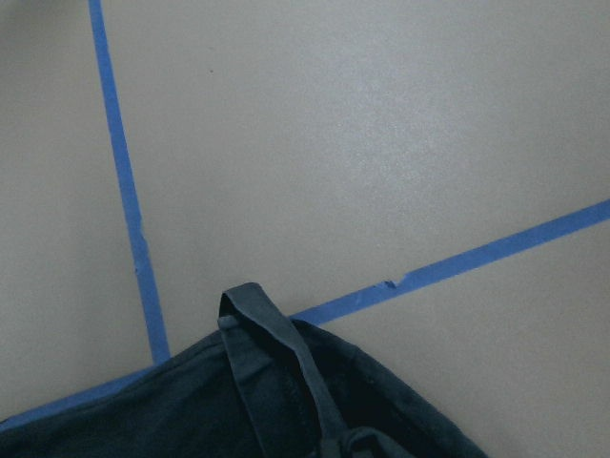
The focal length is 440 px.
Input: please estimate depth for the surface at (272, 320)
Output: It's 0.237 metres away.
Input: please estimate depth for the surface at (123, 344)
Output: It's 0.241 metres away.
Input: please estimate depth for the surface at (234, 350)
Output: It's 0.240 metres away.
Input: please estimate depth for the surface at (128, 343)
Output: It's 0.242 metres away.
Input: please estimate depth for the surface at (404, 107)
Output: It's 0.276 metres away.
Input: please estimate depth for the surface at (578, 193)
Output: It's 0.239 metres away.
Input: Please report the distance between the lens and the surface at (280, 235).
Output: Looks like 0.254 metres.
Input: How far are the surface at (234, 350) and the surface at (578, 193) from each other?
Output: roughly 0.205 metres
